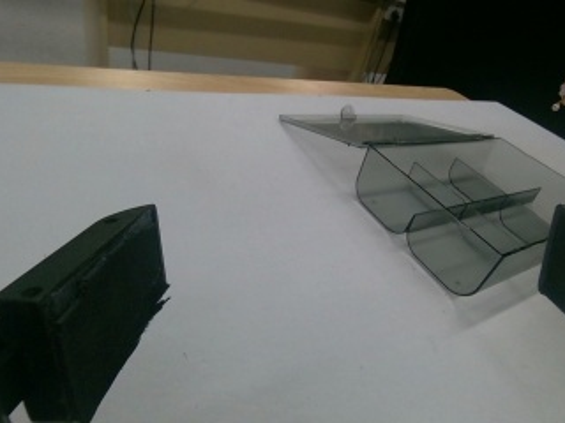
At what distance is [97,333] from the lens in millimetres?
67

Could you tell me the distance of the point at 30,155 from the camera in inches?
9.94

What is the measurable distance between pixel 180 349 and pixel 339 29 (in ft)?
5.734

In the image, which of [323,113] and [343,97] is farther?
[343,97]

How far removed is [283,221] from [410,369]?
119 mm

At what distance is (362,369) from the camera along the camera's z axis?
0.589ft

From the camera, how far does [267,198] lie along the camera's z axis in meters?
0.273

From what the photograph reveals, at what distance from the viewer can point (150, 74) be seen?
0.451 metres

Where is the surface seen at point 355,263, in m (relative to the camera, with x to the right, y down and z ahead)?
(0.046, 0.033, 0.239)

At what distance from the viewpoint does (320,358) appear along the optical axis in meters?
0.180

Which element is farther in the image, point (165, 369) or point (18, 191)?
point (18, 191)

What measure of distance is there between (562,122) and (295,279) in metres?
1.099

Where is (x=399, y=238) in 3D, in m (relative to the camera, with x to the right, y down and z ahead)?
(0.084, 0.020, 0.268)

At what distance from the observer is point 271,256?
22.8 centimetres

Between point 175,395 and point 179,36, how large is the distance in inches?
59.52

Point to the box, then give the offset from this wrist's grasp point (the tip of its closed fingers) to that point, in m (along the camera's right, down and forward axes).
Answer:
(467,230), offset (0.090, 0.009, 0.106)

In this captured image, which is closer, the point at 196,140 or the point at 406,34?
the point at 196,140

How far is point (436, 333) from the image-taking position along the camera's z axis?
0.677 ft
